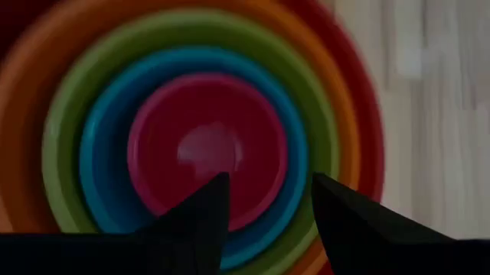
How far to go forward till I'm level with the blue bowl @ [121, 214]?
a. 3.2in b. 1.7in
b
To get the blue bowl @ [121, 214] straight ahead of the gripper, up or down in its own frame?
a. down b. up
a
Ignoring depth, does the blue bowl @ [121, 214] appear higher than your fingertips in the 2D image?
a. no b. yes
a
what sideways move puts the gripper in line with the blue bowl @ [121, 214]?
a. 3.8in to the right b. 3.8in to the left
b
